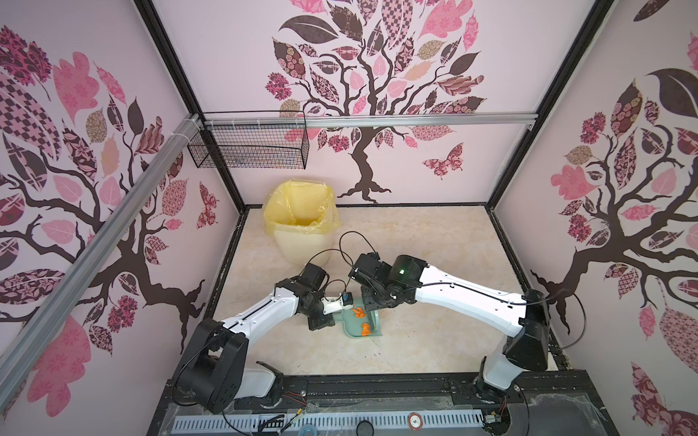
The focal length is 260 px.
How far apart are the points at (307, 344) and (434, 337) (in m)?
0.41
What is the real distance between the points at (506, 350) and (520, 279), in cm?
68.1
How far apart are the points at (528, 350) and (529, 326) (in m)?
0.05
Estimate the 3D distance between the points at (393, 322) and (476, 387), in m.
0.29
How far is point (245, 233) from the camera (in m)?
1.13
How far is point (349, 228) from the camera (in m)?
1.15
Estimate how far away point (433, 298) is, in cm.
49.4
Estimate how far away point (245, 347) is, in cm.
44.1
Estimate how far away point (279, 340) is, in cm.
85.8
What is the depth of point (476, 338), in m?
0.86
